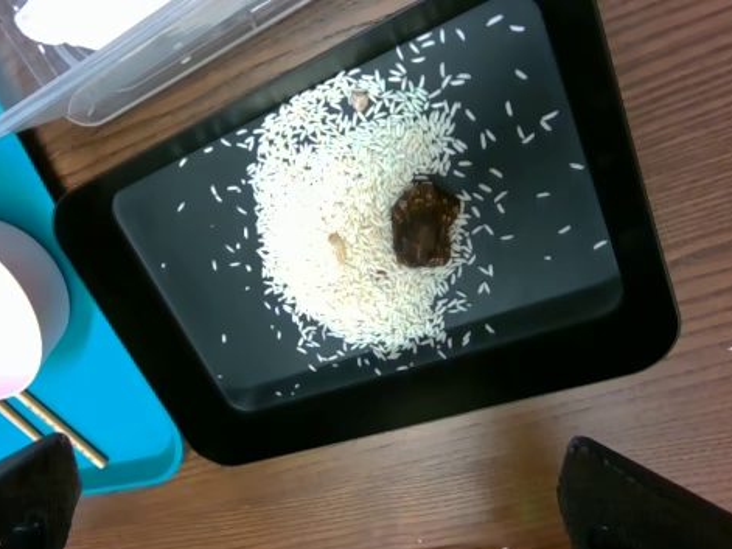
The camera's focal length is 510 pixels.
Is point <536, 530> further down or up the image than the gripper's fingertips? Down
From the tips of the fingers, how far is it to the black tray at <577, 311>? Approx. 221 mm
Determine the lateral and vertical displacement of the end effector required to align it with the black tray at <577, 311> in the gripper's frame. Right 138 mm, down 56 mm
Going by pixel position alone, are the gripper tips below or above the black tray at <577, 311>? Below
